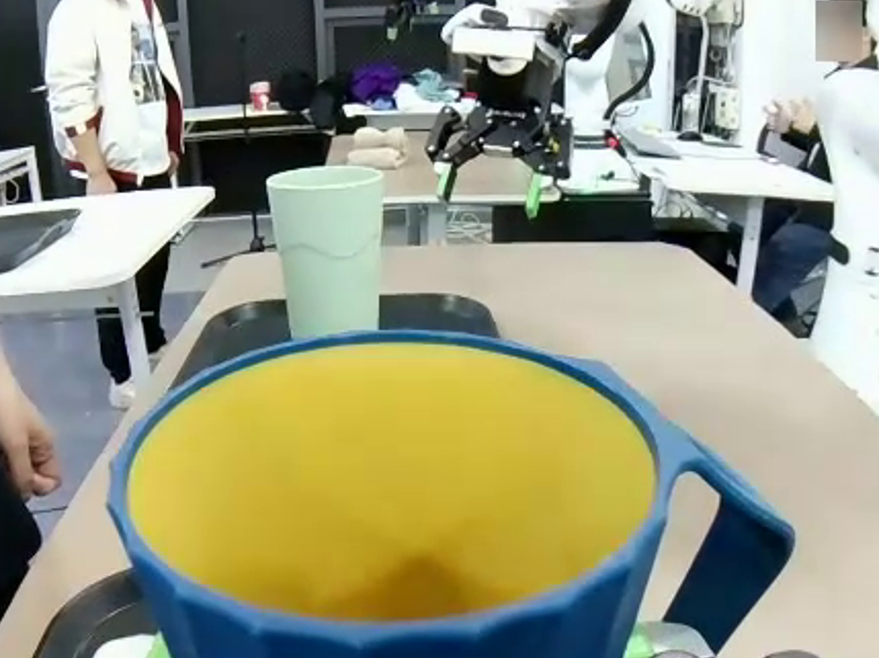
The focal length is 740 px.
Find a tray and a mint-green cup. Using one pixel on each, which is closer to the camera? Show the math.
Tray: pixel (244, 329), depth ≈ 69.1 cm
Mint-green cup: pixel (326, 210), depth ≈ 51.0 cm
Comparison: 51.0 < 69.1
Closer: mint-green cup
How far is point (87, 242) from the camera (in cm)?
106.1
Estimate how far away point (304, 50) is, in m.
4.337
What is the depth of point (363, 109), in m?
3.470
